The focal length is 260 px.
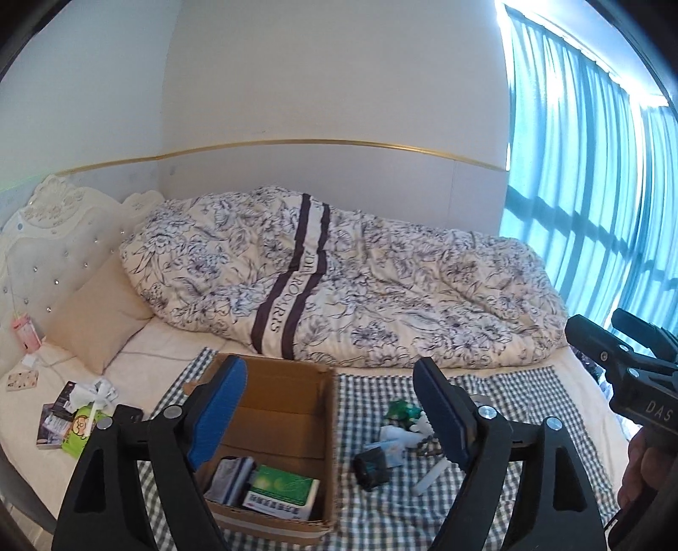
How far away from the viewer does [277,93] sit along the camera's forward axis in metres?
1.046

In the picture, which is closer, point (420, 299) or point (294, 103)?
point (420, 299)

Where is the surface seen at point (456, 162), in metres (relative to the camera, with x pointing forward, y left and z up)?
(1.080, -0.637, 0.641)

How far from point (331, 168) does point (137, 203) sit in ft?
3.508

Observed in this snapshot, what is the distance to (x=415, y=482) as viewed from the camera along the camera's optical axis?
1.135 feet

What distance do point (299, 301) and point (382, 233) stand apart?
0.439m

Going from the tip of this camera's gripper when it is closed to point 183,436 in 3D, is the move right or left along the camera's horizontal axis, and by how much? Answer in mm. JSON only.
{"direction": "left", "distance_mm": 50}

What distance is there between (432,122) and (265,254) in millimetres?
1018

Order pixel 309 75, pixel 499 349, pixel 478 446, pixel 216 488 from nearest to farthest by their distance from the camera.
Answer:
pixel 478 446, pixel 216 488, pixel 499 349, pixel 309 75

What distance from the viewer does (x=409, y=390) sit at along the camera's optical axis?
1.823 feet

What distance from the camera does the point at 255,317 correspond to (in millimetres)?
666

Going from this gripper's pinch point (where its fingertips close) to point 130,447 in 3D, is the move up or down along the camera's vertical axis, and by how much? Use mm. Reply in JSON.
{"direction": "down", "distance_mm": 23}

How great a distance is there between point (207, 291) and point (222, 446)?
49.5 cm

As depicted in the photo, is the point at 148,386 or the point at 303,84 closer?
the point at 148,386

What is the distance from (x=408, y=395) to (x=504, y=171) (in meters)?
1.253

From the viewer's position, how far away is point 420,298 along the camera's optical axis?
2.604 feet

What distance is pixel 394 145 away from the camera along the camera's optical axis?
1095mm

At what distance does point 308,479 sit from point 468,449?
321 mm

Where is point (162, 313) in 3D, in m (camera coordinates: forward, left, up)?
(0.716, 0.533, -0.071)

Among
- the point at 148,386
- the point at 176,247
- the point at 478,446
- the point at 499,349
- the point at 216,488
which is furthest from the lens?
the point at 176,247

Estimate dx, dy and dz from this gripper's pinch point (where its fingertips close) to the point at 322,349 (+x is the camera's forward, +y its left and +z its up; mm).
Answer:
(496, 14, -108)

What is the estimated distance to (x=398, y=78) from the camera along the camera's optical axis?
939mm

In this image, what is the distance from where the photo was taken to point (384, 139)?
3.581 ft

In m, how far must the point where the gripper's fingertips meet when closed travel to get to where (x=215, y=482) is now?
0.368

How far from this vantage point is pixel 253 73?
3.275 ft

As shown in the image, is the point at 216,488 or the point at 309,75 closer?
the point at 216,488

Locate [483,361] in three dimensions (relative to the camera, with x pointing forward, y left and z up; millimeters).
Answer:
(583, -406, -185)
